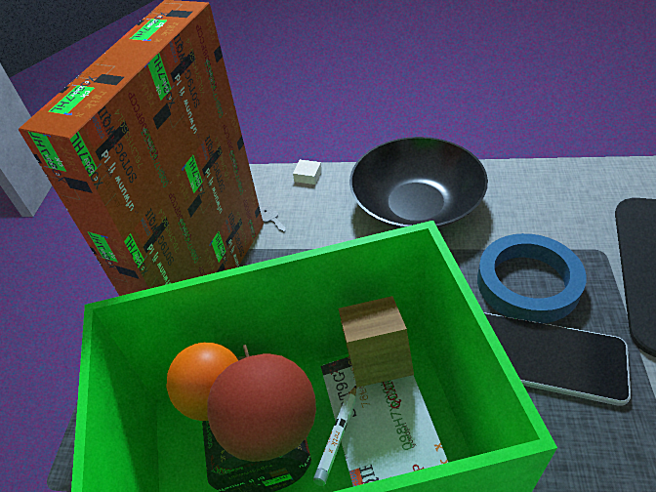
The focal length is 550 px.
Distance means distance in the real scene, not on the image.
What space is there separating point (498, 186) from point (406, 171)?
0.119 m

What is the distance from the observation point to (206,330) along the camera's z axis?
49.5cm

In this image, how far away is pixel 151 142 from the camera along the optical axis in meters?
0.465

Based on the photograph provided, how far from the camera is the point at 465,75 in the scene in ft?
6.838

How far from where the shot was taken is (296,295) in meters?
0.489

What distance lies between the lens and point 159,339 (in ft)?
1.600

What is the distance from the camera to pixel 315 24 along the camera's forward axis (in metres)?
2.464

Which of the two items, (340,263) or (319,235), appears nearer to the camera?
(340,263)

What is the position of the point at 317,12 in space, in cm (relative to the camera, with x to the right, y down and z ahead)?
(-4.9, -108.1, 254.3)

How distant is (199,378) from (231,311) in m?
0.083

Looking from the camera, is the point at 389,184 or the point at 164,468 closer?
the point at 164,468

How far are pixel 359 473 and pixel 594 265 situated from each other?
1.227 feet

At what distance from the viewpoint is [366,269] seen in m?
0.487

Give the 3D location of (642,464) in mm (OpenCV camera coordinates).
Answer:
(270, 188, 495)

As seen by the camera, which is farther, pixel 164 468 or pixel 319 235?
pixel 319 235

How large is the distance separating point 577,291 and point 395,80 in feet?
5.449

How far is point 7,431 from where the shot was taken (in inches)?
49.81

